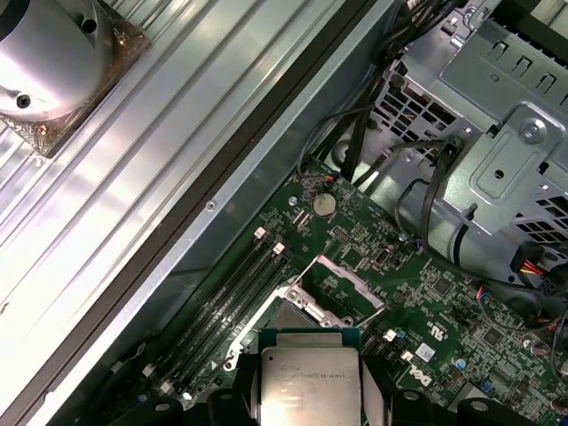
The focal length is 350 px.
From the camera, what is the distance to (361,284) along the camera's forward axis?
247mm

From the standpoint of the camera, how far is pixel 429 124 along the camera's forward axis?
0.269 metres

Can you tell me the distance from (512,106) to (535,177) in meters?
0.049

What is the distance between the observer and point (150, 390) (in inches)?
11.86

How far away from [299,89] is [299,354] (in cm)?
12.1

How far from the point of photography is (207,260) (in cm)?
27.0

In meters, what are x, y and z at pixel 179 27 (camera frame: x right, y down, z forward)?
(-0.106, -0.197, 0.359)

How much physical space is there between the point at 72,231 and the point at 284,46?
0.284 meters

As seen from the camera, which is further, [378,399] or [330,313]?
[330,313]

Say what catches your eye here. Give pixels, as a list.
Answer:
- cpu cover [342, 282]

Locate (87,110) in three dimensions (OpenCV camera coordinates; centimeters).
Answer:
(-19.7, -10.9, 35.1)

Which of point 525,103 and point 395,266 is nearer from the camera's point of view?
point 525,103

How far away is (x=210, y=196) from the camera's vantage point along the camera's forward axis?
165 millimetres

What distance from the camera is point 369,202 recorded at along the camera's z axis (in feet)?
1.017

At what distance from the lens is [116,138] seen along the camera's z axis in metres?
0.356

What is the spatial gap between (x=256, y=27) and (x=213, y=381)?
1.121 feet

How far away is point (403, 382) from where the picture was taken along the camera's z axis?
294mm

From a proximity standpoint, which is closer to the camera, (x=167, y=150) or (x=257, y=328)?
(x=257, y=328)
